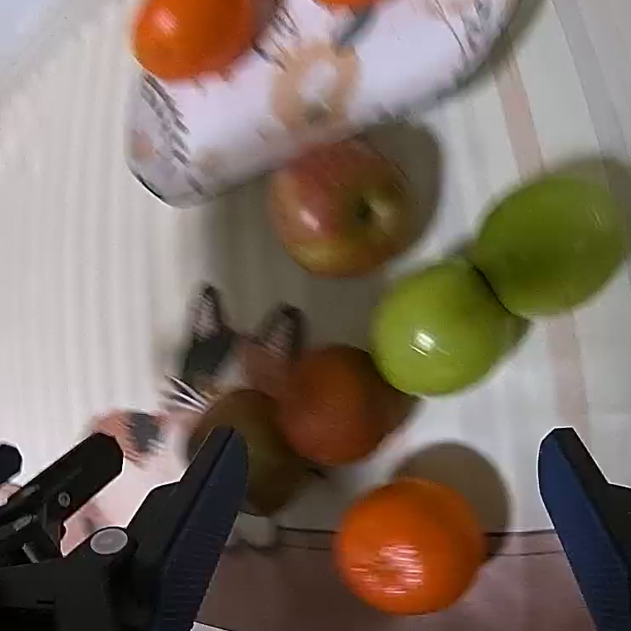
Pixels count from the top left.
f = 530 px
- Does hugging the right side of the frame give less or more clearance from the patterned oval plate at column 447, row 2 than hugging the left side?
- Less
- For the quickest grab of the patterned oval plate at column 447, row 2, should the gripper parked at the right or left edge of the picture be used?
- Right
